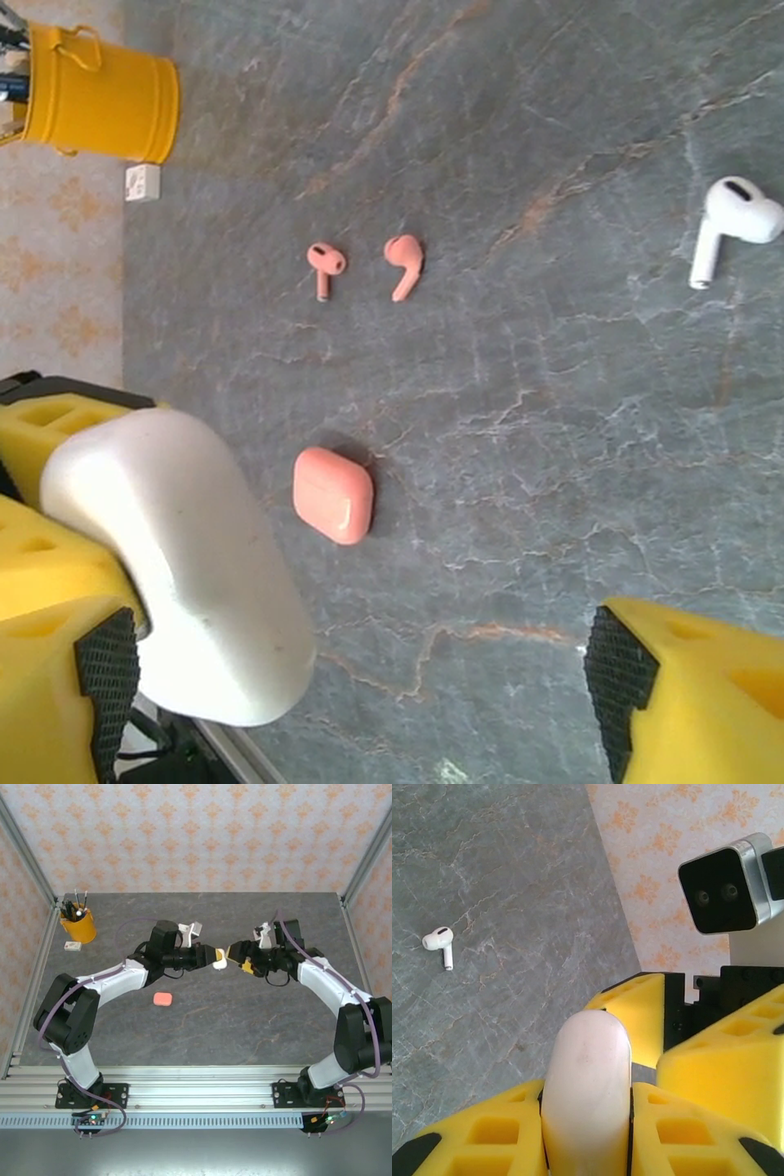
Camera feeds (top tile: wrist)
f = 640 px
Measured at the fingertips, my distance to the white earbud seen at (x=733, y=221) is 16 centimetres.
Measured at the fingertips, my distance to the pink case seen at (x=334, y=494) is 25 centimetres.
